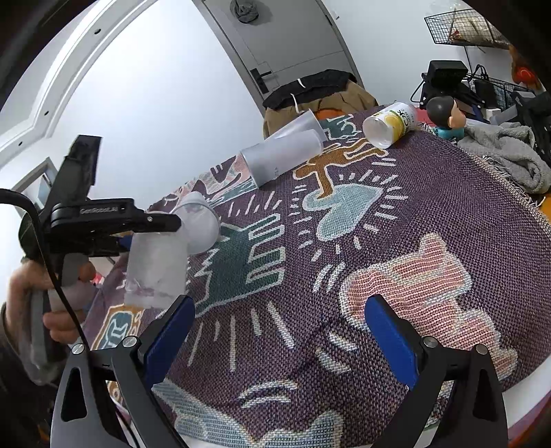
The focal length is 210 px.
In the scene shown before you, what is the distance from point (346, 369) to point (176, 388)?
0.172m

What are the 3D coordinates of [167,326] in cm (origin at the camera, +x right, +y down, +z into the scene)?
(-5.0, 4.0, 8.0)

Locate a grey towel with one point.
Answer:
(506, 151)

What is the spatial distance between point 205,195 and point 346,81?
82.7 cm

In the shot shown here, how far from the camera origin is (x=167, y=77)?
121.9 centimetres

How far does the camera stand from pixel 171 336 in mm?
81

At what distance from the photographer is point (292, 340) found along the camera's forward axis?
15.9 centimetres

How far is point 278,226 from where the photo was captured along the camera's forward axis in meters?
0.284

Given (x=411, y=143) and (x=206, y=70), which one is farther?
(x=206, y=70)

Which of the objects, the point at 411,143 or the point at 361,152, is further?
the point at 361,152

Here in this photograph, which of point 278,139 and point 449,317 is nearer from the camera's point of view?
point 449,317

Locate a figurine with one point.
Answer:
[446, 111]

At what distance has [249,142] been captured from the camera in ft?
5.492

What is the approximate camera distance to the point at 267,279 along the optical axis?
8.81 inches

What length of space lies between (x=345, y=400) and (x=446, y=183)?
9.67 inches

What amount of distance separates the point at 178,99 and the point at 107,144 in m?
0.968

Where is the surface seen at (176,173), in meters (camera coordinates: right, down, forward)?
(-0.996, -0.614, 1.824)

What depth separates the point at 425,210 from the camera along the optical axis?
0.182m

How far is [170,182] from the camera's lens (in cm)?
188.6
